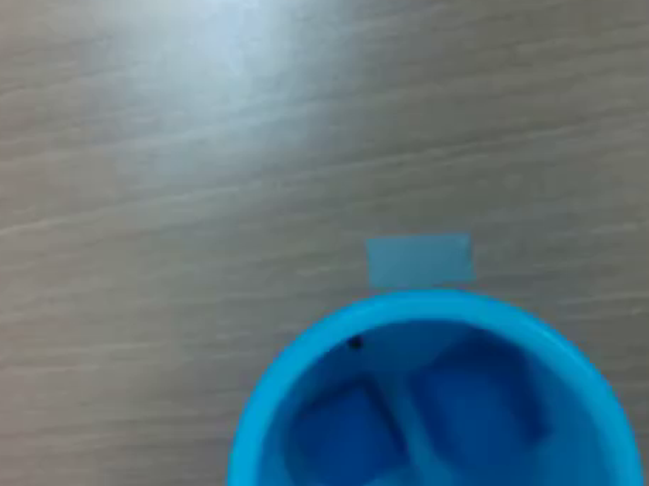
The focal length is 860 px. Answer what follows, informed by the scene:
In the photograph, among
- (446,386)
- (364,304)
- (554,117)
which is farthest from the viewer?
(554,117)

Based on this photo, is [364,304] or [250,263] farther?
[250,263]

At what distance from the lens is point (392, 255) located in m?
0.281

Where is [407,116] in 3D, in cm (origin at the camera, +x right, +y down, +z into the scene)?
(2.7, -4.1, 27.9)

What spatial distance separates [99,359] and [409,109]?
5.19 inches

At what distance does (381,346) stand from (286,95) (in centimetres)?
8.7

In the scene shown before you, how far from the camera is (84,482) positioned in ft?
0.957

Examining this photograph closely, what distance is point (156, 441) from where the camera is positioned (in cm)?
28.9

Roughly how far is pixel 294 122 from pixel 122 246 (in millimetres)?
71

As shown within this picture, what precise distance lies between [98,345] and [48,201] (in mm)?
51

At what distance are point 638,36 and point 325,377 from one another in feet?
0.476

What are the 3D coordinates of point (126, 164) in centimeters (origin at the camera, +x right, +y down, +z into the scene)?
(-6.5, -2.6, 28.6)

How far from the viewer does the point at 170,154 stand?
0.935 feet

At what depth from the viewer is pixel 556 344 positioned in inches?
8.03

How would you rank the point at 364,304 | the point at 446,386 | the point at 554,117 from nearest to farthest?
the point at 364,304
the point at 446,386
the point at 554,117

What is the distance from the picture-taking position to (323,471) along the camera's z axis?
253 mm

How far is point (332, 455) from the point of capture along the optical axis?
0.830ft

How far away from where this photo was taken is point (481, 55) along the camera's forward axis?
0.907 ft

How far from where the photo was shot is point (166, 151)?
0.936ft

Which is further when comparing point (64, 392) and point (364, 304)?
point (64, 392)

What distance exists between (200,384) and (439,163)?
108 mm

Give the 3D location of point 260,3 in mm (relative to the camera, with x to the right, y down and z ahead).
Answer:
(-21, -78, 281)

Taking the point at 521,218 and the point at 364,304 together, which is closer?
the point at 364,304
